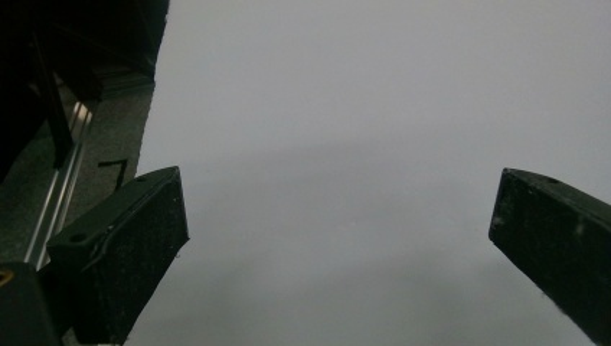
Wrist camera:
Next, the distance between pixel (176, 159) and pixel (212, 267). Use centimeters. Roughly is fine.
7

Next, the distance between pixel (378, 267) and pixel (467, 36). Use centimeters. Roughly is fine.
19

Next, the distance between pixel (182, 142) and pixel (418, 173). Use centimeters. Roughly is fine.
14

